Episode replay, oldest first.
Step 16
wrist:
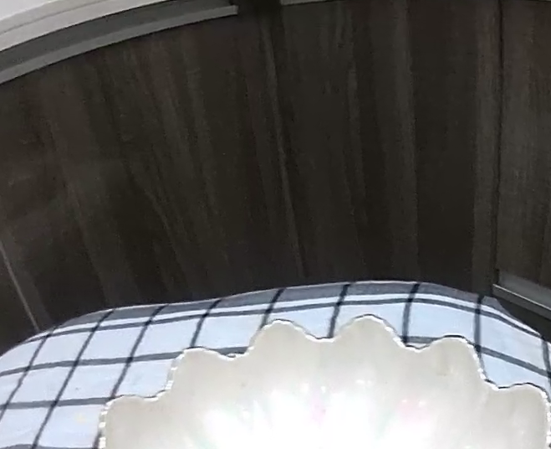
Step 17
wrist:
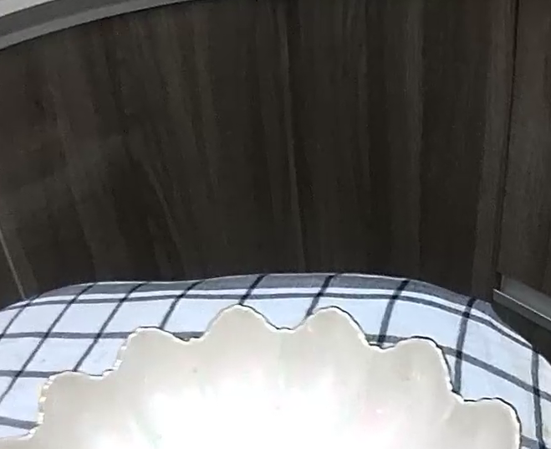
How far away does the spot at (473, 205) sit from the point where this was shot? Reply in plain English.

The spot at (473, 205) sits about 51.6 cm away.

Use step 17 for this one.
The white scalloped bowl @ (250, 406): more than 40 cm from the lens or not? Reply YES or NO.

NO

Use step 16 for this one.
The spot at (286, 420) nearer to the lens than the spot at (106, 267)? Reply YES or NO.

YES

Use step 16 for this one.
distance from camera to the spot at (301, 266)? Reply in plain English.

The depth is 89.6 cm.

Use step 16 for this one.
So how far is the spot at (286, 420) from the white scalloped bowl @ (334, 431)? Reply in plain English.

Somewhere around 3.3 cm.

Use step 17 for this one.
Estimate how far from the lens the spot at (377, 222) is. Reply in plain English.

Approximately 67.2 cm.

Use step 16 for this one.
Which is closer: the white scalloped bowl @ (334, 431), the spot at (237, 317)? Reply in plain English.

That's the white scalloped bowl @ (334, 431).

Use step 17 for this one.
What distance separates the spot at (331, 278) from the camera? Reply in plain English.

44.9 cm or so.

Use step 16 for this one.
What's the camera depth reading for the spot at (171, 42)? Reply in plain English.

I'd estimate 65.9 cm.

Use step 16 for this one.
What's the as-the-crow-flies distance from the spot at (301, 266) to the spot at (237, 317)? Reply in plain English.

Roughly 43.7 cm.

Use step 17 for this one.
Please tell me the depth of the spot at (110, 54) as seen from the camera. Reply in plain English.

Around 60.5 cm.

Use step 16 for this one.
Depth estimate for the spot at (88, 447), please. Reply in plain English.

35.9 cm or so.

